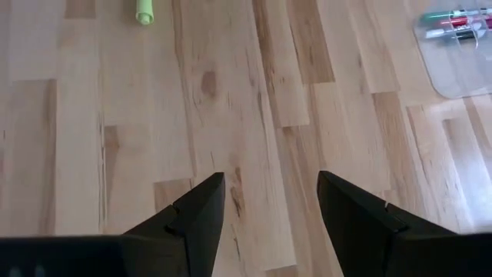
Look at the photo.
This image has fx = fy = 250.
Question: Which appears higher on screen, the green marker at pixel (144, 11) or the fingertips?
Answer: The green marker at pixel (144, 11) is higher in the image.

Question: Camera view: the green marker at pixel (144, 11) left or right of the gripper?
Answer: From the hand's current position, the green marker at pixel (144, 11) is to the left.

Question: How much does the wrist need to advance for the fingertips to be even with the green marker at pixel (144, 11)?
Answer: Along where the gripper points, the separation between its tips and the green marker at pixel (144, 11) is 20.8 cm.

